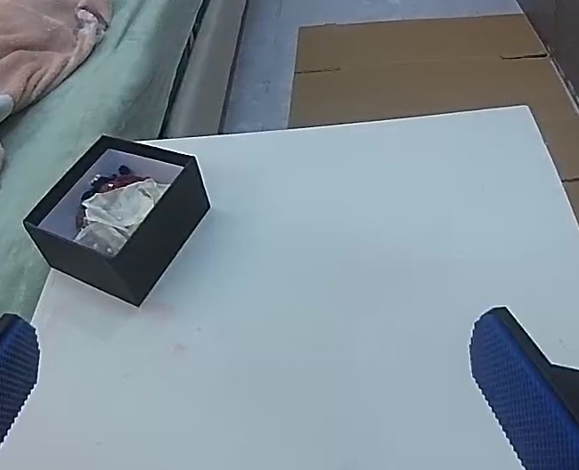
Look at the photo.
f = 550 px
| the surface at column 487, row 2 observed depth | 149.9 cm |
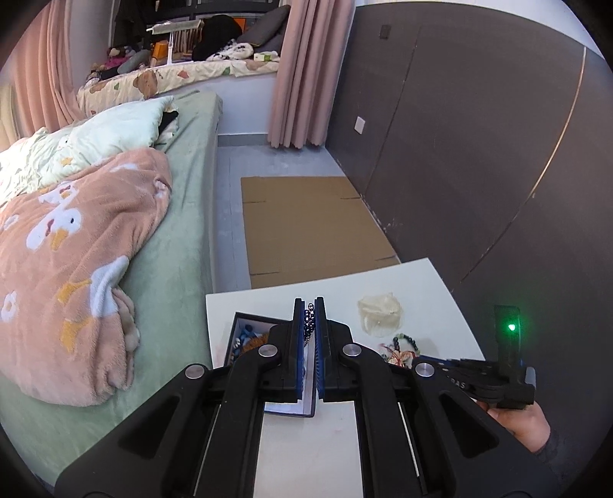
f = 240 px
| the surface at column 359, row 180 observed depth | 136.4 cm |
